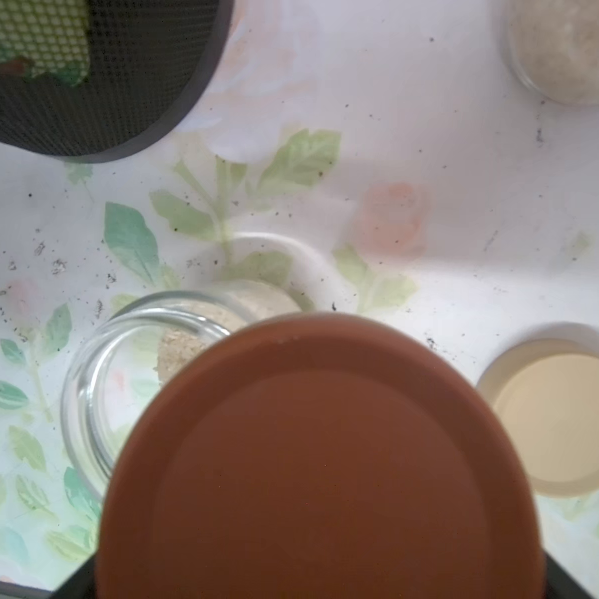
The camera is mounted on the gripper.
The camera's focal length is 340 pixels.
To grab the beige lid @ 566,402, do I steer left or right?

right

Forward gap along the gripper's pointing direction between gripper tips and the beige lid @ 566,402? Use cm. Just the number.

8.1

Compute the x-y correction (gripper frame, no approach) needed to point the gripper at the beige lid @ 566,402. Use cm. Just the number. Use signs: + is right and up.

(13.4, -3.4)

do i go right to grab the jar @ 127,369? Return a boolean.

false

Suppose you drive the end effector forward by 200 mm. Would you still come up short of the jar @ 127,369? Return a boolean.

false

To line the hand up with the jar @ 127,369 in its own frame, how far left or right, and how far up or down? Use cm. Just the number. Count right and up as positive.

(-12.9, -4.4)

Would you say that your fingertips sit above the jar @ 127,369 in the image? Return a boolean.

false

